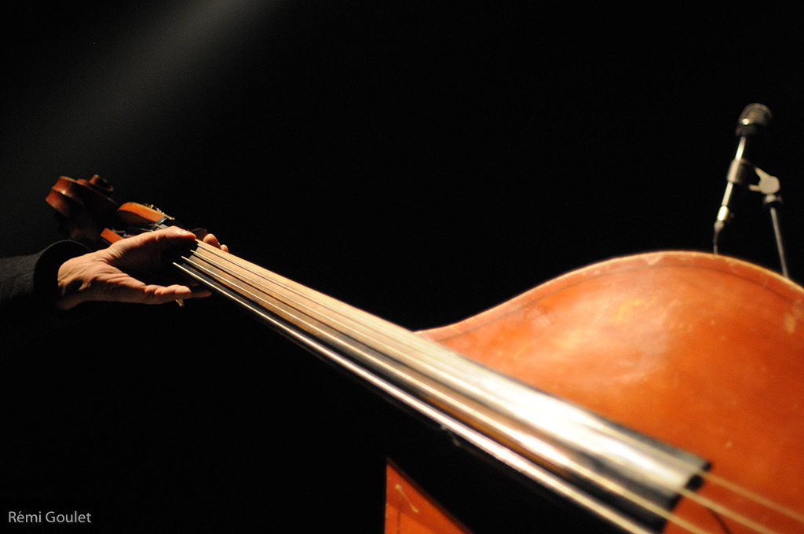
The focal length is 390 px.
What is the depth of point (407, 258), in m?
0.713
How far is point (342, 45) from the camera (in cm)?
74.2
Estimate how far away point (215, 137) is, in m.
0.776
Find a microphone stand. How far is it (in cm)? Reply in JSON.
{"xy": [772, 208], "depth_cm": 55.0}
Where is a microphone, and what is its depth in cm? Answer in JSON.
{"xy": [742, 160], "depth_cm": 54.0}
